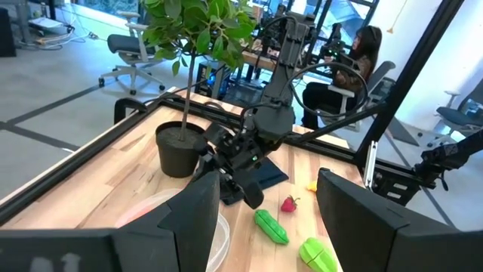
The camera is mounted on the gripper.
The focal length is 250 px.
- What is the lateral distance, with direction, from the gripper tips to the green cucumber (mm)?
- 50 millimetres right
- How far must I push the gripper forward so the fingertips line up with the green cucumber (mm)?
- 303 millimetres
